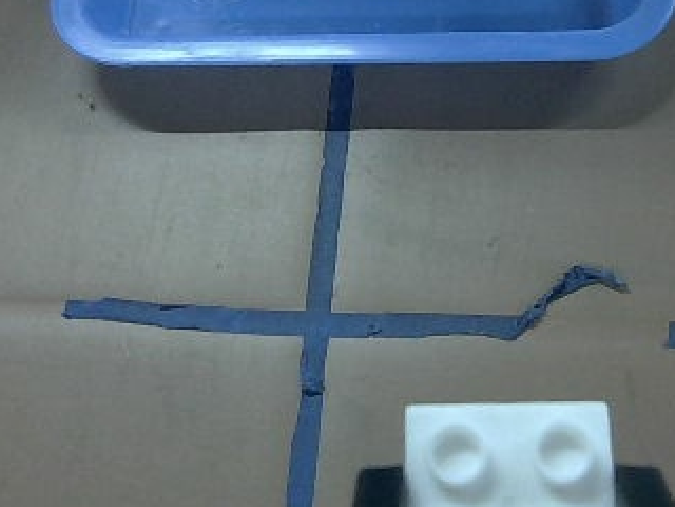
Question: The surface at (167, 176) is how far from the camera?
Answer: 42.1 cm

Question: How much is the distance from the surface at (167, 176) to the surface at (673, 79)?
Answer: 21.9 cm

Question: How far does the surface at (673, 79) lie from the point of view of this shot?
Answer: 40.2 cm

